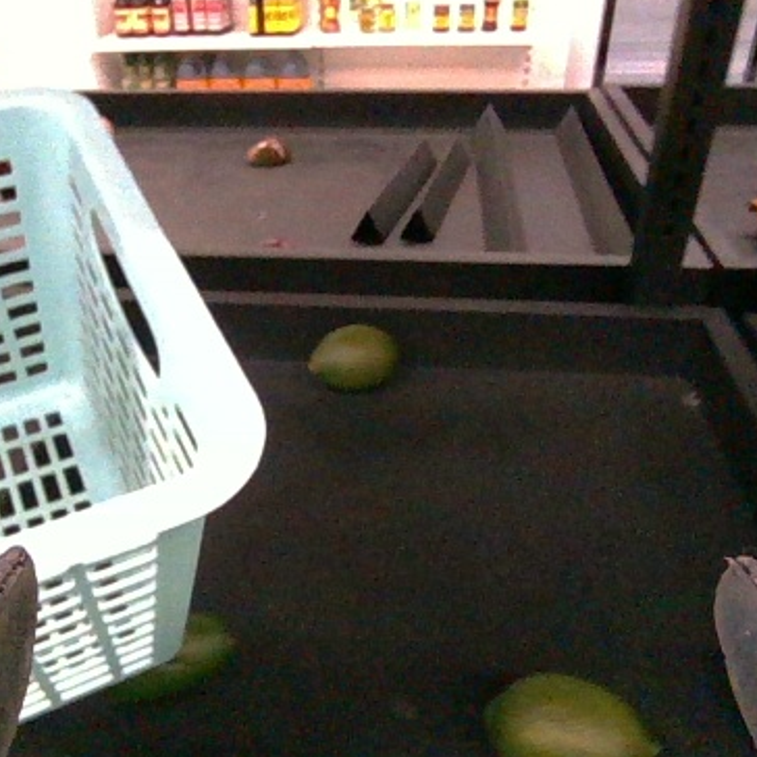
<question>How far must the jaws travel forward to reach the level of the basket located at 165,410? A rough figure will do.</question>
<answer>9 inches ahead.</answer>
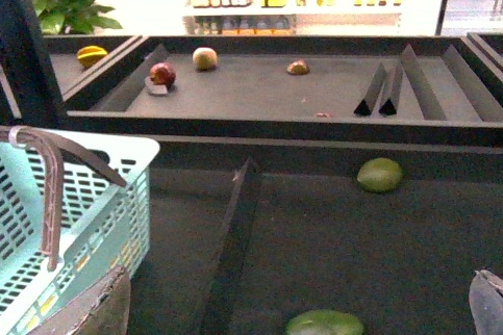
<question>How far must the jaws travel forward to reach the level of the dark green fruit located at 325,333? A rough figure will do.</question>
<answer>11 inches ahead.</answer>
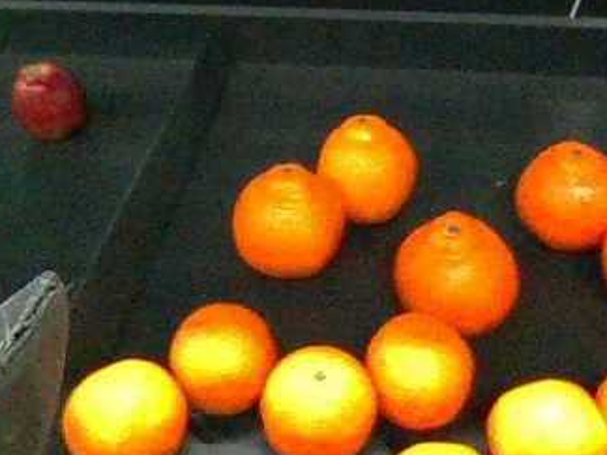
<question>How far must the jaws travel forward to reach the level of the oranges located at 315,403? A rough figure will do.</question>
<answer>10 inches ahead.</answer>
